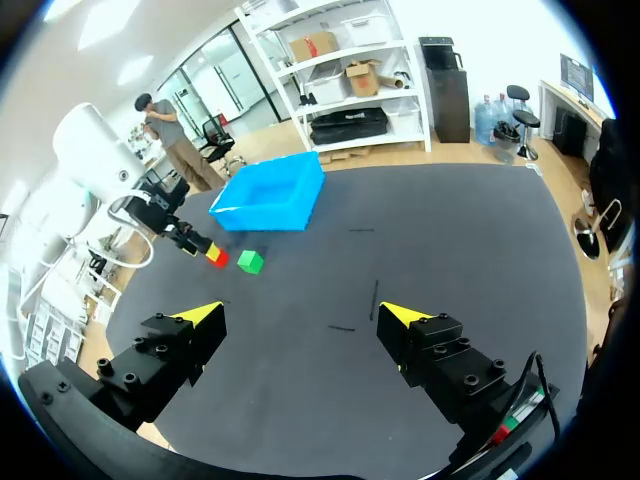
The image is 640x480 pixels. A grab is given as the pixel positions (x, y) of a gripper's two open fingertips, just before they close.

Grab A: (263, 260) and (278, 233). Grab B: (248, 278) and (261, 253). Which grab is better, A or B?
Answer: B

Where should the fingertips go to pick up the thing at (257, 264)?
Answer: [[244, 276], [260, 253]]

